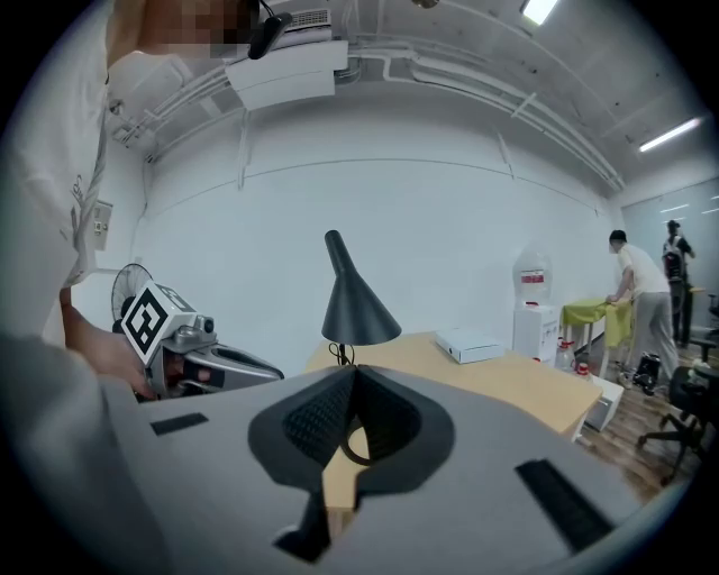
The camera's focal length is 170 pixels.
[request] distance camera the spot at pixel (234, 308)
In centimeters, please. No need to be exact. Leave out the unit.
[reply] 117
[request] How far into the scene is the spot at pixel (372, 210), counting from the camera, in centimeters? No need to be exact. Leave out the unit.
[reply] 119
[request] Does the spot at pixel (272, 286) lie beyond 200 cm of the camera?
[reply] Nope.
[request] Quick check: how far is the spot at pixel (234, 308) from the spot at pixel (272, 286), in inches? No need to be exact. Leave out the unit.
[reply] 16
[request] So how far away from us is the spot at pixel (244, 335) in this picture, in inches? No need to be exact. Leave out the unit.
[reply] 46
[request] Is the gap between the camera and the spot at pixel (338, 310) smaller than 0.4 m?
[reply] Yep.
